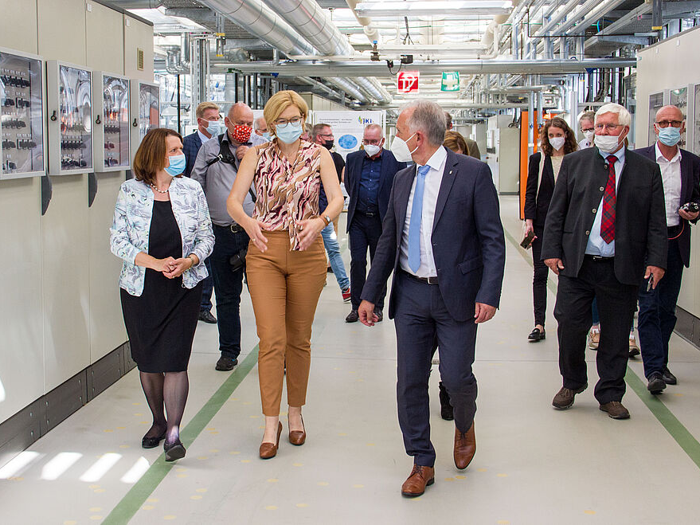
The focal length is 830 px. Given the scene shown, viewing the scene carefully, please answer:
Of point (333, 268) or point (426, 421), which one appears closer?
point (426, 421)

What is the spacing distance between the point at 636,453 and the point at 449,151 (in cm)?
165

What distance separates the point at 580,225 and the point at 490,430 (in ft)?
3.60

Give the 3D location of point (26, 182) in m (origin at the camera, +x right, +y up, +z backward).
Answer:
(-1.45, 0.36, -3.72)

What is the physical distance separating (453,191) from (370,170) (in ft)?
10.2

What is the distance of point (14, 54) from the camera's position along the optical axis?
346cm

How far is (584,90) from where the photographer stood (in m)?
15.5

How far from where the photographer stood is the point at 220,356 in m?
5.44

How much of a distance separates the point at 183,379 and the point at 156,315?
1.05 ft

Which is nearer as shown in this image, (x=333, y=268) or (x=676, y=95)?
(x=676, y=95)

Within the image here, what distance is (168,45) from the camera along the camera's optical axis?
1570 cm

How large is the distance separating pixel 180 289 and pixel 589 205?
1994mm

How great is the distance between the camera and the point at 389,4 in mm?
8185

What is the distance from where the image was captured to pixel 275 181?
12.0 ft

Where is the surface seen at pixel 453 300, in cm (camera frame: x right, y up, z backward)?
(39, -14, -313)

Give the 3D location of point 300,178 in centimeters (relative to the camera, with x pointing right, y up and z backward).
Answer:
(-22, 37, -367)

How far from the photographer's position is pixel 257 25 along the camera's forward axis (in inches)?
344

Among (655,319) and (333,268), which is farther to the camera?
(333,268)

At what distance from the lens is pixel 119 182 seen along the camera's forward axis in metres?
4.95

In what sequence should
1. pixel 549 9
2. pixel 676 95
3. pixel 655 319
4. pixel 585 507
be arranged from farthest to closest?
pixel 549 9 → pixel 676 95 → pixel 655 319 → pixel 585 507

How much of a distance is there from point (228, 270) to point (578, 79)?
40.8 ft

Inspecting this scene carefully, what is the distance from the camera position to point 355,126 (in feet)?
41.2

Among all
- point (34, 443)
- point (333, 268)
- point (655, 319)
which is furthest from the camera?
point (333, 268)
